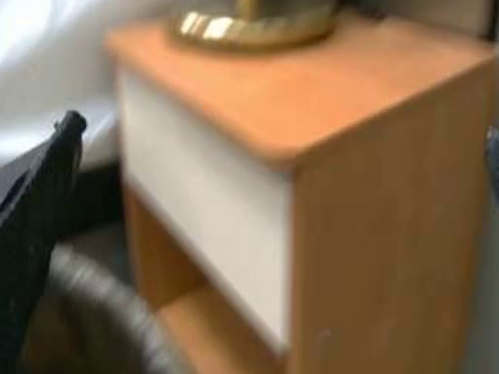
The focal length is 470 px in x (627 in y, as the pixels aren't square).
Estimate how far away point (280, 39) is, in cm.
54.2
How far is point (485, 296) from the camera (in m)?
0.614
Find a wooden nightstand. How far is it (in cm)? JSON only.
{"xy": [305, 184], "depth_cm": 36.7}
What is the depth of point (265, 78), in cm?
48.3
